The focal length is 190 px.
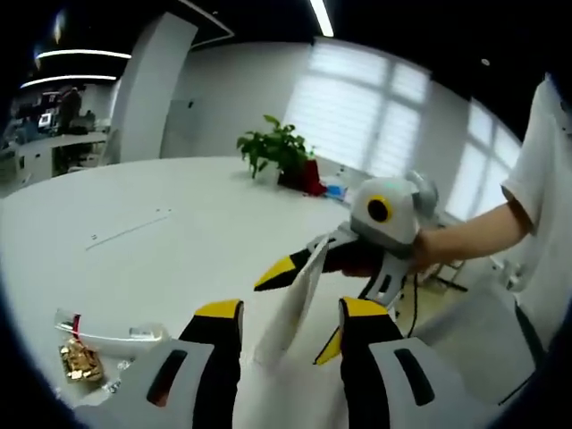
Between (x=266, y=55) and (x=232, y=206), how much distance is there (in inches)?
109.87

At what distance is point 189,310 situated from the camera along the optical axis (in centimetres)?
21.6

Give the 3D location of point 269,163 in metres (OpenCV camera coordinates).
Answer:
(-0.102, -0.252, 0.926)

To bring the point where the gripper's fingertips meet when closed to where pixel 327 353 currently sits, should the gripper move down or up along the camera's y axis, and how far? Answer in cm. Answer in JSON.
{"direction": "down", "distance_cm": 6.6}

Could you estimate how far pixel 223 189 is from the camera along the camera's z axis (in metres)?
0.721

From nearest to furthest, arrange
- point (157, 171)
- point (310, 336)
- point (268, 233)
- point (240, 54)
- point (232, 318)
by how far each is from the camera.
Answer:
point (232, 318)
point (310, 336)
point (268, 233)
point (157, 171)
point (240, 54)

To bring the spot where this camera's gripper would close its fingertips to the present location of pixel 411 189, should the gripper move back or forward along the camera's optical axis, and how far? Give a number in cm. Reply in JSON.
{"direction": "forward", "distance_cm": 2.7}

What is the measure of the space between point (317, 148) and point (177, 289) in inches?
92.28

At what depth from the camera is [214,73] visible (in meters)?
2.384

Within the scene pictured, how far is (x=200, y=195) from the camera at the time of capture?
59.9cm

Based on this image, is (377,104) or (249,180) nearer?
(249,180)

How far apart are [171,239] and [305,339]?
0.321 m

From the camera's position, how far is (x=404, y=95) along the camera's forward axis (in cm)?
177.8

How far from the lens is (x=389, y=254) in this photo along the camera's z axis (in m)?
0.174

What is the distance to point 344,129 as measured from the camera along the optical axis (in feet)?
7.080

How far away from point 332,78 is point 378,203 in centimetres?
259.7

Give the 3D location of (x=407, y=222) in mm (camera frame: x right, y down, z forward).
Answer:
(108, 8, 151)

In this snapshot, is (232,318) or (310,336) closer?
(232,318)

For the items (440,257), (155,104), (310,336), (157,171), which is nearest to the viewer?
(440,257)

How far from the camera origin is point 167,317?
18.9 centimetres

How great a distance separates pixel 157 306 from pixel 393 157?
2527 mm

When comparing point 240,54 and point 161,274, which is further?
point 240,54

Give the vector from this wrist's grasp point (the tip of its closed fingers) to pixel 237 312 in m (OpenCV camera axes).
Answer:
(-0.025, 0.001, -0.037)

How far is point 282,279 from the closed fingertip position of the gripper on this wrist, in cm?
5.3

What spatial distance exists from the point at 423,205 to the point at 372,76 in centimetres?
263.4

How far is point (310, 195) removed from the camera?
1.030m

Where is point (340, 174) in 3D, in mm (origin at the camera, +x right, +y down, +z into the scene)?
(430, -325, 1538)
